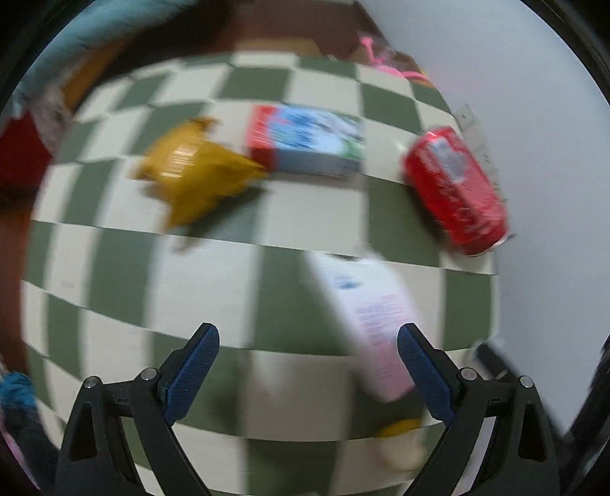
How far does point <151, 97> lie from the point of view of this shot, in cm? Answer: 18.2 cm
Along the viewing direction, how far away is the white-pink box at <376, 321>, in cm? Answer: 13.6 cm
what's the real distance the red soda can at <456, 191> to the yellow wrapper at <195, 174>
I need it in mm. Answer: 187 mm
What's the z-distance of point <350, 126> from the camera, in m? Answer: 0.167 m
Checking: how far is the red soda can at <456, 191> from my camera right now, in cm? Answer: 15.0 cm
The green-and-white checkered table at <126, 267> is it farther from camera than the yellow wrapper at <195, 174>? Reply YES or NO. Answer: YES
